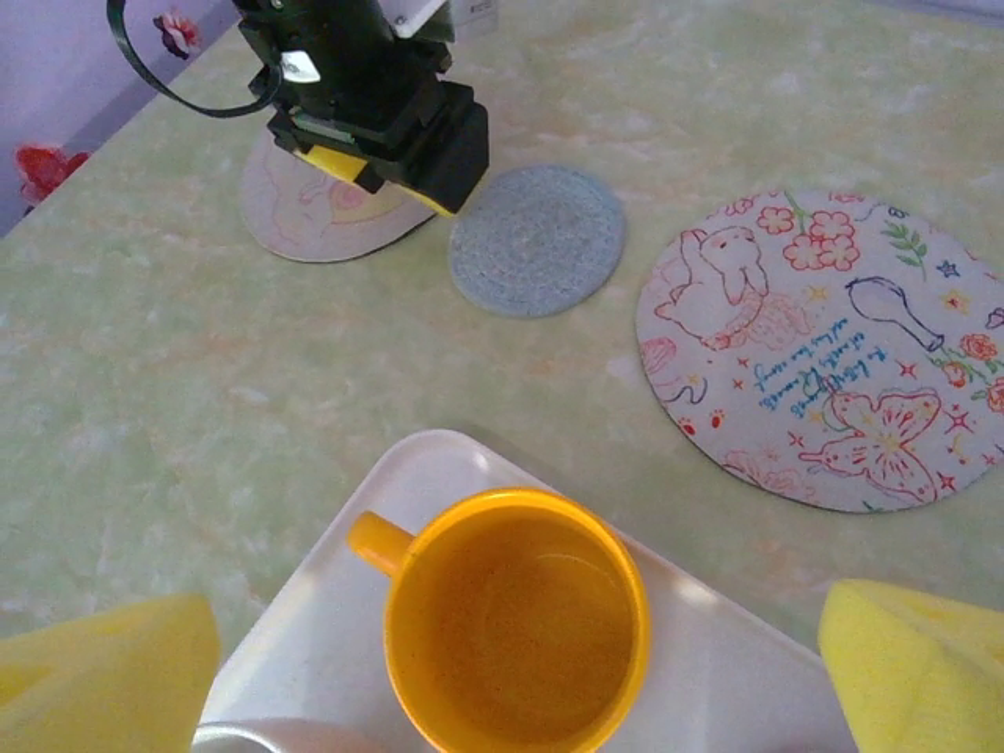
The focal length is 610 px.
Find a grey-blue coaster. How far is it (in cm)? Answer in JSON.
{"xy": [538, 242], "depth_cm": 36.0}
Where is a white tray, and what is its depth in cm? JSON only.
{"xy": [730, 686], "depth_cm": 24.5}
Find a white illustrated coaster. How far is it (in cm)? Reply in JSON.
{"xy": [821, 333], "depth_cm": 30.2}
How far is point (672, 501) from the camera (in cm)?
28.5
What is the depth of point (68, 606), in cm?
32.7
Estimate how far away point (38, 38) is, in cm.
49.7
